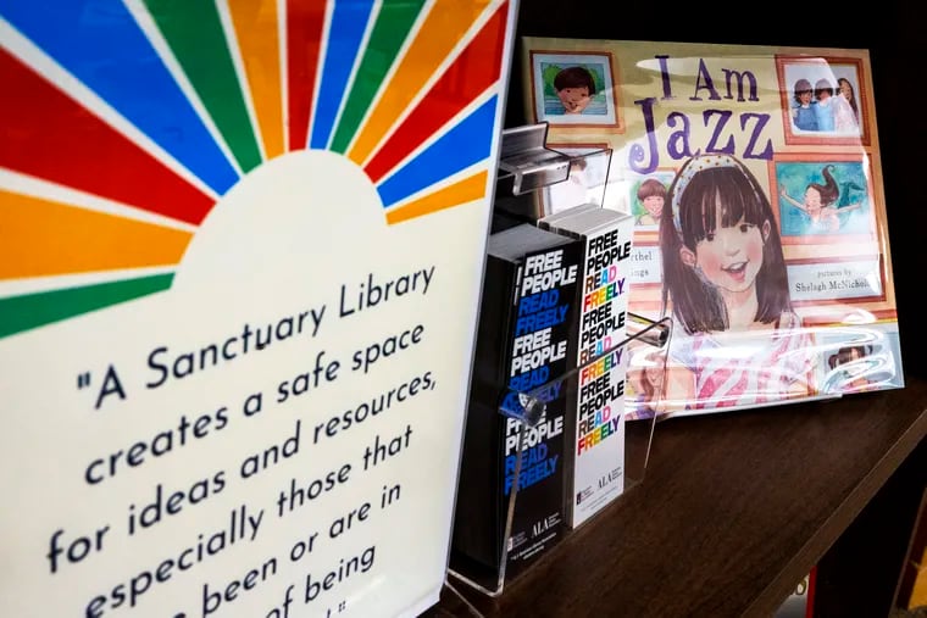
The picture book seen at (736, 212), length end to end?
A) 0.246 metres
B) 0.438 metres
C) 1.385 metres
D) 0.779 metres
A)
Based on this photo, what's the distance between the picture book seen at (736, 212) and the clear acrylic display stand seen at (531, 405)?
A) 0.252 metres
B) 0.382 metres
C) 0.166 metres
A)
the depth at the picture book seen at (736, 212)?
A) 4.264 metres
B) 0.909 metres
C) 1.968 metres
B)
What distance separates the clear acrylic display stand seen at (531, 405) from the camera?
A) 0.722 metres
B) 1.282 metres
A)
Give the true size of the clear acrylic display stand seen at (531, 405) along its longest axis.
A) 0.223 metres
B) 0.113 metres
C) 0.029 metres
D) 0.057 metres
A)
